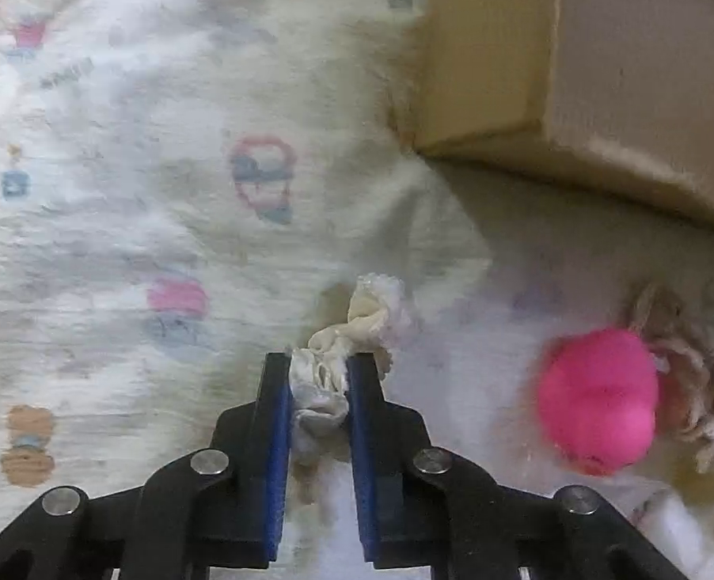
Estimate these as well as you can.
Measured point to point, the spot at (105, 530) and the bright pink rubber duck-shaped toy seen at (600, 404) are 13.5 centimetres apart.
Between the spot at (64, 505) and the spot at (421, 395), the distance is 11.1 centimetres.
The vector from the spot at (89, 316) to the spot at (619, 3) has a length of 25.1 centimetres.
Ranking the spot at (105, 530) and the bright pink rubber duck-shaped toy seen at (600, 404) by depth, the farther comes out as the bright pink rubber duck-shaped toy seen at (600, 404).
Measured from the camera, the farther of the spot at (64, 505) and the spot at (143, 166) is the spot at (143, 166).
